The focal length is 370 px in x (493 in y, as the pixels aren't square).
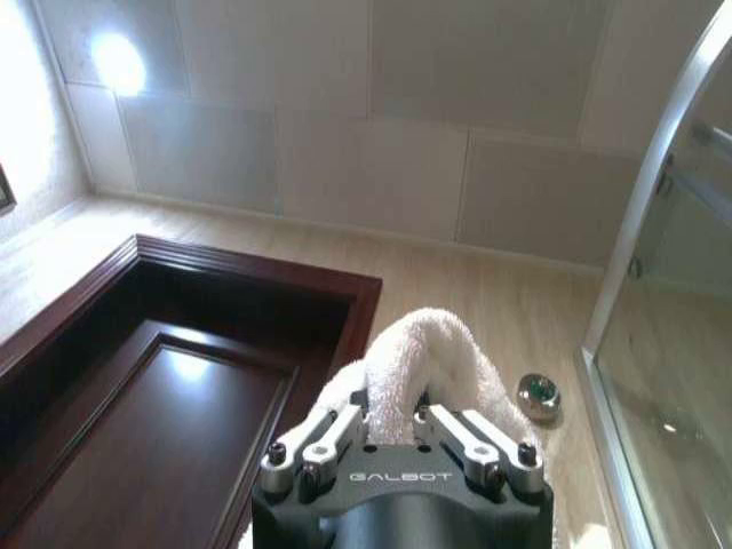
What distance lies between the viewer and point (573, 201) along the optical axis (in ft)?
3.530

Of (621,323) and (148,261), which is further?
(148,261)

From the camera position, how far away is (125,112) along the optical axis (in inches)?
50.92

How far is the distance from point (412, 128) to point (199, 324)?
30.62 inches

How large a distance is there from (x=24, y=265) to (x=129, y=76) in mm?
556

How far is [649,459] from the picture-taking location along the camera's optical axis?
67.6cm

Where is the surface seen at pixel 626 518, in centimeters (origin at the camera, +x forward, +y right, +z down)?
(61.9, 43.2, 30.1)

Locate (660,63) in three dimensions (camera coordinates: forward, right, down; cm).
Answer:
(90.5, 71.5, -40.0)

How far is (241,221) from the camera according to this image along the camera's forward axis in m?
1.321

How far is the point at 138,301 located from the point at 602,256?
1.415 meters

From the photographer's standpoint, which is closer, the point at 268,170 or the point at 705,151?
the point at 705,151

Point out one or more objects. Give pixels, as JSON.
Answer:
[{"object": "towel", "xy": [426, 356]}]

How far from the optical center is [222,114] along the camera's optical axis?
1.215m

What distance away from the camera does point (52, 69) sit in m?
1.273

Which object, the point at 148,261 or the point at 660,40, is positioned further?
the point at 148,261

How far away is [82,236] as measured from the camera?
1259mm

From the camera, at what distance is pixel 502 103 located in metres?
1.019

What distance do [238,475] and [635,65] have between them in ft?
3.919
